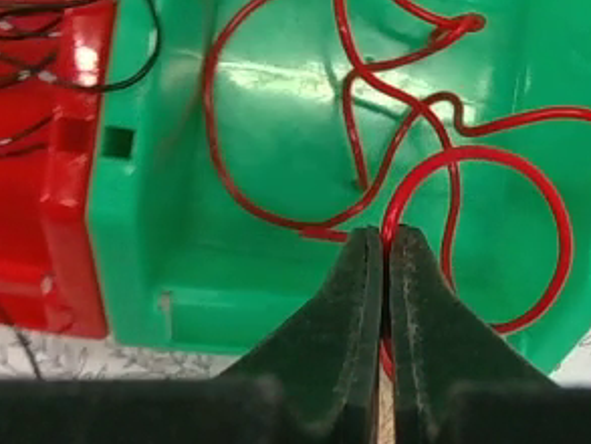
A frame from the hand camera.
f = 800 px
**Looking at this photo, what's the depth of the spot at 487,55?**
24.4 cm

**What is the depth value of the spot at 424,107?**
24.2 cm

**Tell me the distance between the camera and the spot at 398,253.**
12.8 cm

